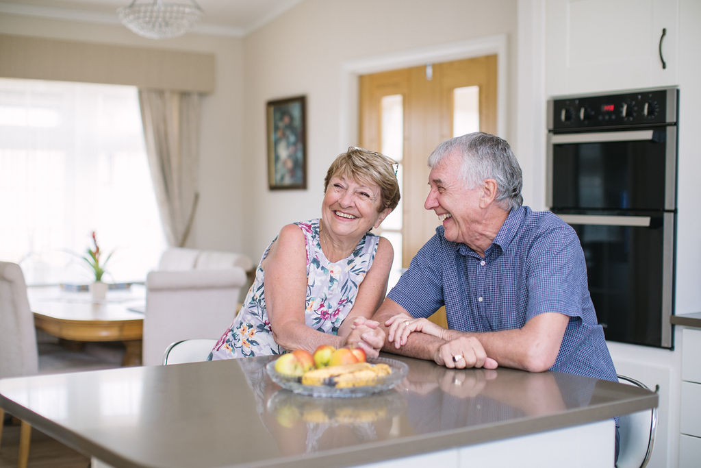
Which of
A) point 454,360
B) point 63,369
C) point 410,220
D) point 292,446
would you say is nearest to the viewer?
point 292,446

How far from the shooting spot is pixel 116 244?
6.12 m

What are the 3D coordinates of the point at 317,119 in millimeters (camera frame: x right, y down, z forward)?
(-258, -890, 5453)

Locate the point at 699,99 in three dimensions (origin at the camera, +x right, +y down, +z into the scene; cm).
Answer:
(127, -49, 255)

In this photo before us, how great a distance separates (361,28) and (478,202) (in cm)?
341

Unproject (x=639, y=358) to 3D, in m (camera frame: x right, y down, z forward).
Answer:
(1.12, 0.48, 2.70)

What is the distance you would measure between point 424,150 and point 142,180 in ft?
9.50

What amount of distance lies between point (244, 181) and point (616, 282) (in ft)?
14.6

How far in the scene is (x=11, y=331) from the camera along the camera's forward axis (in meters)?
3.21

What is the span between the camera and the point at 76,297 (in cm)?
430

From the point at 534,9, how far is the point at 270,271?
1790 mm

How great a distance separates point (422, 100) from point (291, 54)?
170 centimetres

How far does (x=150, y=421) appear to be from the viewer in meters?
1.08

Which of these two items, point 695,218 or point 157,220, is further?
point 157,220

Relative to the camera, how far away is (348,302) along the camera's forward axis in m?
2.04

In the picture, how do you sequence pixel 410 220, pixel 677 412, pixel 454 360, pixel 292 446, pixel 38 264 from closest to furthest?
1. pixel 292 446
2. pixel 454 360
3. pixel 677 412
4. pixel 410 220
5. pixel 38 264

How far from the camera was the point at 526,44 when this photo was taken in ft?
9.89

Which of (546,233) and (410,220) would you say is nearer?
(546,233)

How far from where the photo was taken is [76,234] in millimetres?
5914

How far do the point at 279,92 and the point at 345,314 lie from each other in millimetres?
4254

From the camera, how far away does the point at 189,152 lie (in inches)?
251

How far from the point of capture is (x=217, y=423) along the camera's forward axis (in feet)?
3.53

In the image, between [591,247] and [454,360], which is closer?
[454,360]
